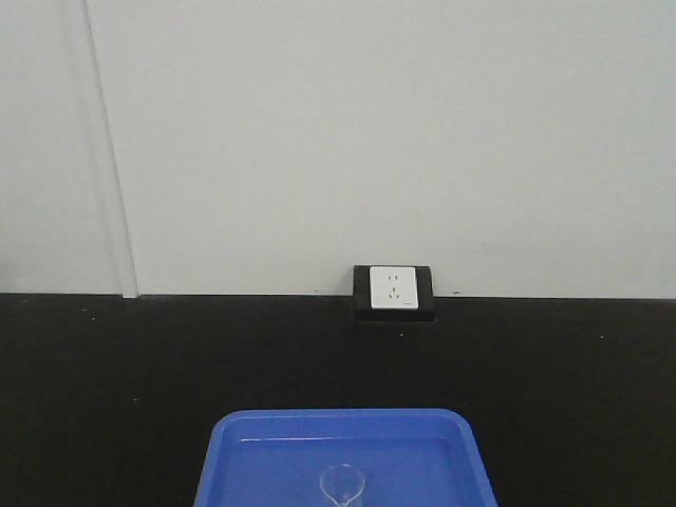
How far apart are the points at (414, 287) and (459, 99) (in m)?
0.337
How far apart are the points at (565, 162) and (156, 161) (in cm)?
72.3
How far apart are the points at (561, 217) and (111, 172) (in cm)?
82.1
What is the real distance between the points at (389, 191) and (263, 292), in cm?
31.6
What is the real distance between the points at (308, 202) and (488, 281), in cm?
38.0
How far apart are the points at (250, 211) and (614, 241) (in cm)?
68.1
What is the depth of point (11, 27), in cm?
82.5
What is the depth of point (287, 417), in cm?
69.2
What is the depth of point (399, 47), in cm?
83.8
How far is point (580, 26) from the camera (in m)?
0.823
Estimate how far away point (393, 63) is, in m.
0.849
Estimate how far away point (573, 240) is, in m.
0.984
